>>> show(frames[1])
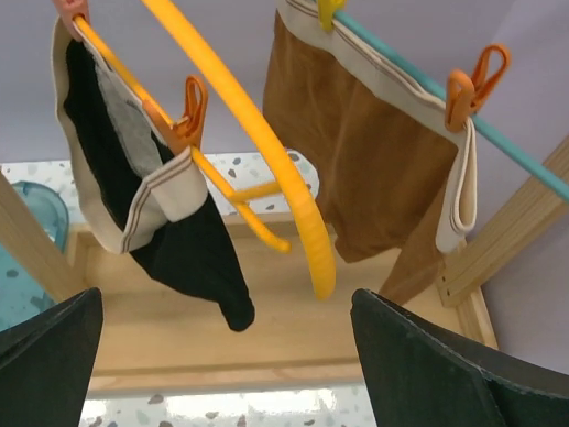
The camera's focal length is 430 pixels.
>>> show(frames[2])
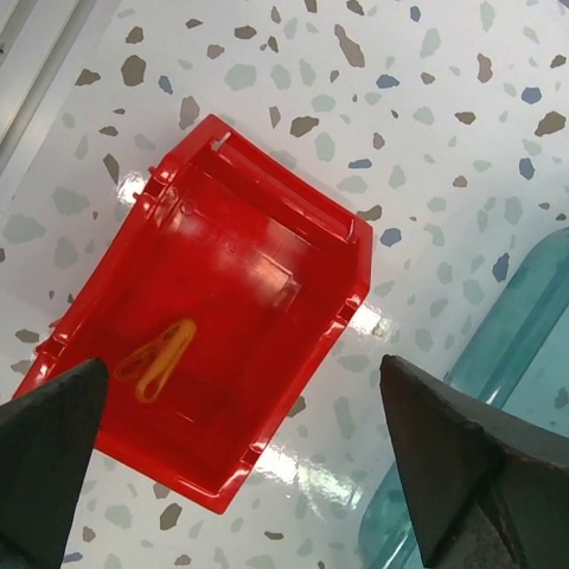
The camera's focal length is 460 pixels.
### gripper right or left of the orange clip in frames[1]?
left

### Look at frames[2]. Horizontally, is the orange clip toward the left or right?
left

